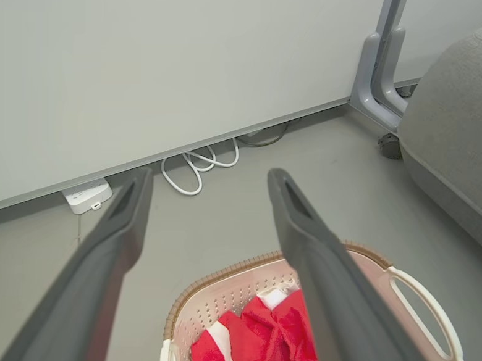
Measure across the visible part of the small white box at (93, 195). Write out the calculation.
True size ≈ 9.3 cm
Edges: (68, 203), (111, 190)
Apparent size = √((111 - 68)² + (203 - 190)²) = 45 px
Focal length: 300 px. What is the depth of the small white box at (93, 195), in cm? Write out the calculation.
Depth = focal length × true size / apparent size = 300 × 9.3 / 45 = 62.0 cm
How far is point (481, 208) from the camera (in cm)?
44.9
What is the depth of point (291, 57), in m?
0.636
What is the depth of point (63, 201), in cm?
69.5
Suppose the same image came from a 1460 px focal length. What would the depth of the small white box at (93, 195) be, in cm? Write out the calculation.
Depth = focal length × true size / apparent size = 1460 × 9.3 / 45 = 301.7 cm
